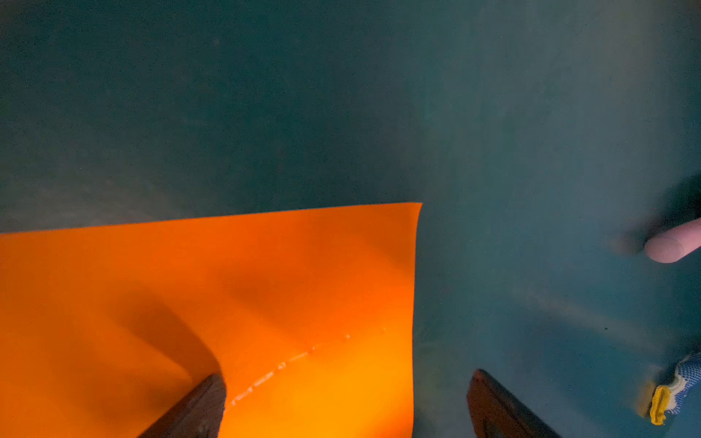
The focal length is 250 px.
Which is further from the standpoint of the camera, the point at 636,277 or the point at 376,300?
the point at 636,277

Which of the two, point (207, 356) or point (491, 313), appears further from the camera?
point (491, 313)

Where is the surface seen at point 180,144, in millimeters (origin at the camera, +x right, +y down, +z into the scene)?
(-51, -26, 75)

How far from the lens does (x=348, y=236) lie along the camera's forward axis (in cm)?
10.4

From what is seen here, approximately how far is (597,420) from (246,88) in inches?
18.89

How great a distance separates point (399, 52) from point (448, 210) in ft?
0.228

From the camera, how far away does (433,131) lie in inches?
4.38

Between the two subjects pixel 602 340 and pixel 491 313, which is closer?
pixel 491 313

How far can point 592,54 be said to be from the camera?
0.146m

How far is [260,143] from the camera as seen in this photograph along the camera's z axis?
0.273ft

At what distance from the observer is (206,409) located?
79 millimetres

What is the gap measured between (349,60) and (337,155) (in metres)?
0.032

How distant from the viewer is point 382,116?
0.327 ft

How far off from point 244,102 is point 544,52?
0.509 ft

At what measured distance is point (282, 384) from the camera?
0.106 meters

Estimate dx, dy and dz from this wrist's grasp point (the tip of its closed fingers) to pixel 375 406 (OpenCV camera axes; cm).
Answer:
(1.7, 3.6, 3.8)

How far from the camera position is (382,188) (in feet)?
0.349

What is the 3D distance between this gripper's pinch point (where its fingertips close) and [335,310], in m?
0.025

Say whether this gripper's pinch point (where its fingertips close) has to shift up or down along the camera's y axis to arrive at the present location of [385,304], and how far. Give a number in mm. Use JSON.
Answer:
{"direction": "up", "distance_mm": 19}

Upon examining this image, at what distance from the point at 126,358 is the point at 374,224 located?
9.8cm

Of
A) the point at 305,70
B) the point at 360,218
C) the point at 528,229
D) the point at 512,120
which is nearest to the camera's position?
the point at 305,70

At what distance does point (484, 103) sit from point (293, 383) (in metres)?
0.152

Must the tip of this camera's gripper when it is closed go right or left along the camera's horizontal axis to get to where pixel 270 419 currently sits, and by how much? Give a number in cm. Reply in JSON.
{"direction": "left", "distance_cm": 3.2}

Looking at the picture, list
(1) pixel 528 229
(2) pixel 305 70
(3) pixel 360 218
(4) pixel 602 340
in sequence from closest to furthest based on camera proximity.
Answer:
(2) pixel 305 70
(3) pixel 360 218
(1) pixel 528 229
(4) pixel 602 340

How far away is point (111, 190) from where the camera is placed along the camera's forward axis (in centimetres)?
7.0

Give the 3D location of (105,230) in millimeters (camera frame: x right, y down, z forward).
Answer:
(-70, -2, 71)

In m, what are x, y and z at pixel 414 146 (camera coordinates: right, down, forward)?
(0.030, -0.037, 0.109)
